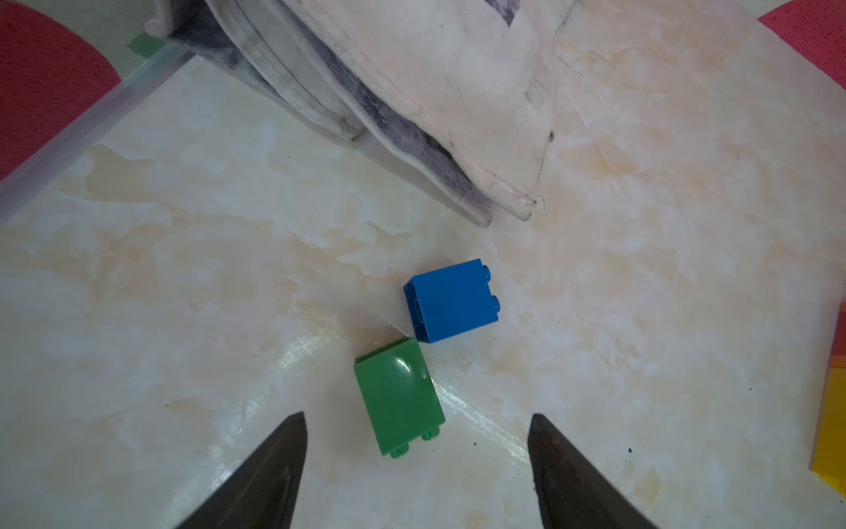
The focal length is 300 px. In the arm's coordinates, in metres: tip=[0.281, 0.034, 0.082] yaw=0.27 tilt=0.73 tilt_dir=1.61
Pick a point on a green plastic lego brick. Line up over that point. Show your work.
Green plastic lego brick: pixel (399, 403)
Spot straight below the gripper: (398, 399)
Offset right in the picture: about -0.001 m
Offset up in the picture: about -0.002 m
Picture right, in the arm's axes = (cos(yaw), sin(yaw)) = (cos(0.27), sin(0.27)) = (0.964, 0.267)
Picture up, in the arm's axes = (-sin(yaw), cos(yaw)) = (-0.267, 0.964)
Move = offset right * picture right + offset up * picture up = -0.001 * (0.964, 0.267) + (-0.002) * (-0.267, 0.964) = (0.000, -0.002) m
Goal = tip + move = (0.281, 0.034) + (0.000, -0.002) = (0.281, 0.032) m
Length of the move = sqrt(0.000^2 + (-0.002)^2) = 0.002 m
Lined up before the move (within 0.02 m)? 0.002 < 0.02, so yes
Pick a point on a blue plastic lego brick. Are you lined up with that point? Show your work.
Blue plastic lego brick: pixel (450, 307)
Spot straight below the gripper: (398, 399)
Offset right in the picture: about 0.025 m
Offset up in the picture: about 0.040 m
Picture right, in the arm's axes = (cos(yaw), sin(yaw)) = (cos(0.27), sin(0.27)) = (0.964, 0.267)
Picture up, in the arm's axes = (-sin(yaw), cos(yaw)) = (-0.267, 0.964)
Move = offset right * picture right + offset up * picture up = 0.025 * (0.964, 0.267) + 0.040 * (-0.267, 0.964) = (0.013, 0.045) m
Goal = tip + move = (0.281, 0.034) + (0.013, 0.045) = (0.294, 0.079) m
Length of the move = sqrt(0.013^2 + 0.045^2) = 0.047 m
Lined up (within 0.02 m)? 0.047 >= 0.02, so no
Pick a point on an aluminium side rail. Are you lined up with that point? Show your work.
Aluminium side rail: pixel (90, 123)
Spot straight below the gripper: (398, 399)
Offset right in the picture: about -0.172 m
Offset up in the picture: about 0.136 m
Picture right, in the arm's axes = (cos(yaw), sin(yaw)) = (cos(0.27), sin(0.27)) = (0.964, 0.267)
Picture up, in the arm's axes = (-sin(yaw), cos(yaw)) = (-0.267, 0.964)
Move = offset right * picture right + offset up * picture up = -0.172 * (0.964, 0.267) + 0.136 * (-0.267, 0.964) = (-0.202, 0.085) m
Goal = tip + move = (0.281, 0.034) + (-0.202, 0.085) = (0.079, 0.119) m
Length of the move = sqrt((-0.202)^2 + 0.085^2) = 0.219 m
Lined up (within 0.02 m)? 0.219 >= 0.02, so no
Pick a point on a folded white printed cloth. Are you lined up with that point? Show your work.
Folded white printed cloth: pixel (412, 91)
Spot straight below the gripper: (398, 399)
Offset right in the picture: about 0.002 m
Offset up in the picture: about 0.139 m
Picture right, in the arm's axes = (cos(yaw), sin(yaw)) = (cos(0.27), sin(0.27)) = (0.964, 0.267)
Picture up, in the arm's axes = (-sin(yaw), cos(yaw)) = (-0.267, 0.964)
Move = offset right * picture right + offset up * picture up = 0.002 * (0.964, 0.267) + 0.139 * (-0.267, 0.964) = (-0.035, 0.135) m
Goal = tip + move = (0.281, 0.034) + (-0.035, 0.135) = (0.246, 0.169) m
Length of the move = sqrt((-0.035)^2 + 0.135^2) = 0.139 m
Lined up (within 0.02 m)? 0.139 >= 0.02, so no
